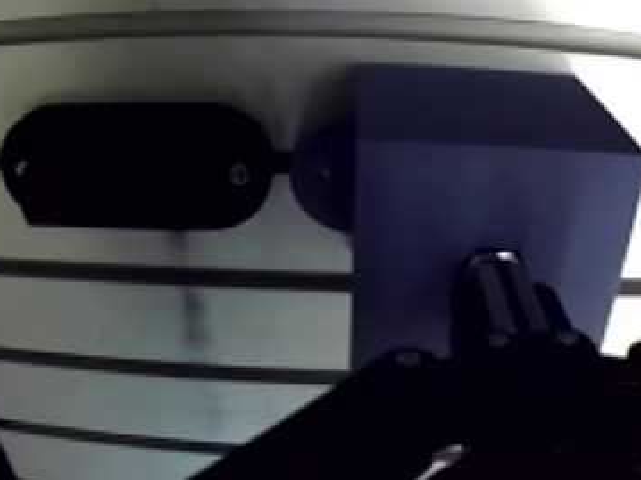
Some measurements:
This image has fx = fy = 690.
Q1. whether the blue-grey block at x=491, y=150 is farther from the viewer than the black oval plate at x=134, y=165
A1. No

Q2. distance camera the surface at x=88, y=6
A2. Roughly 21.6 cm from the viewpoint.

Q3. Estimate how far from the lens the surface at x=0, y=190 is.
A3. Somewhere near 25.4 cm.

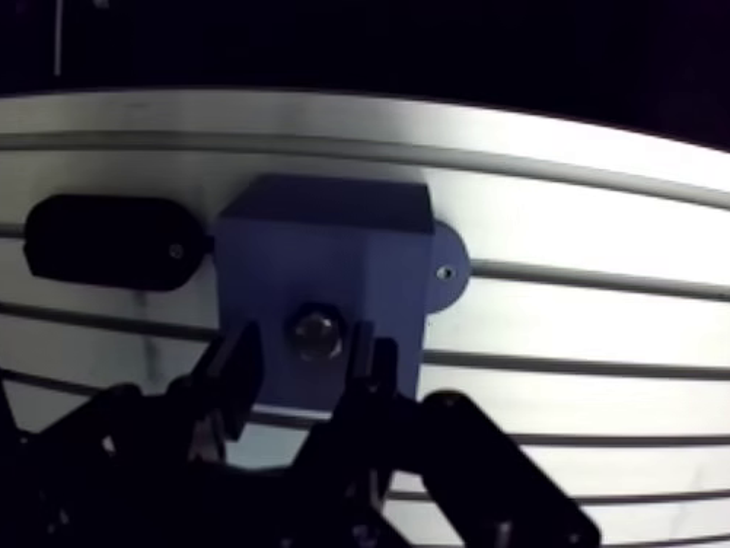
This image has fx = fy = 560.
Q4. whether the surface at x=367, y=331 is farther from the viewer than the surface at x=308, y=150
A4. No

Q5. distance camera the surface at x=150, y=298
A5. Roughly 27.7 cm from the viewpoint.

Q6. Estimate how far from the lens the surface at x=340, y=191 is.
A6. Somewhere near 22.3 cm.

